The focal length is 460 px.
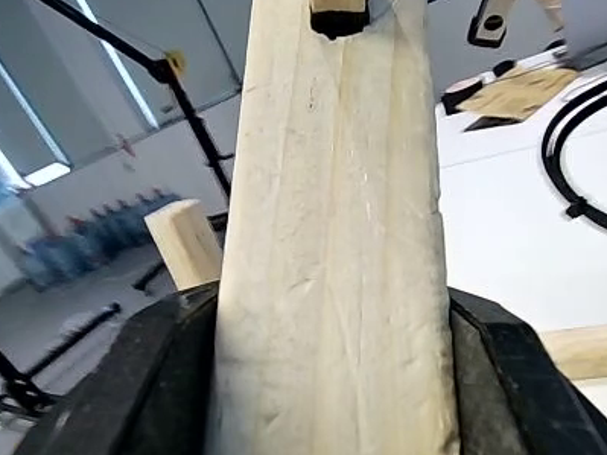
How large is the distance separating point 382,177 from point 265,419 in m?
0.05

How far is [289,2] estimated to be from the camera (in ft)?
0.35

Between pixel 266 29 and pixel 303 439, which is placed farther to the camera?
pixel 266 29

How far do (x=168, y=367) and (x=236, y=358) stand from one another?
1.3 centimetres

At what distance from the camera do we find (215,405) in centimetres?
7.3

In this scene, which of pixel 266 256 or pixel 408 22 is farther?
pixel 408 22

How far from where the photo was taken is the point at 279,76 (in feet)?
0.33

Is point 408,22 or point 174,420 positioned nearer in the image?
point 174,420

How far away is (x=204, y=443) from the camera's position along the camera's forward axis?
0.232ft

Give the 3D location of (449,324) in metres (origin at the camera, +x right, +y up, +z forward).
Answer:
(0.025, -0.017, 0.076)

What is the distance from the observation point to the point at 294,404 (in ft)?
0.23

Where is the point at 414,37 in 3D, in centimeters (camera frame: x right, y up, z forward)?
(2.4, 4.1, 10.2)

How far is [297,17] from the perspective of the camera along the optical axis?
10.6cm

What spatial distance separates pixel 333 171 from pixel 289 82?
0.075 feet

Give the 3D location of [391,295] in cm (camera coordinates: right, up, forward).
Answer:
(1.5, -1.2, 7.8)

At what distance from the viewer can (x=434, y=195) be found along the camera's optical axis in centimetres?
8.7

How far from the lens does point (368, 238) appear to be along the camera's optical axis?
0.272ft

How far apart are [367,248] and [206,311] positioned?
30 millimetres

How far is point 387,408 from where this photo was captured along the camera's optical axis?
70mm

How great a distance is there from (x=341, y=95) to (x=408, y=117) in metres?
0.01
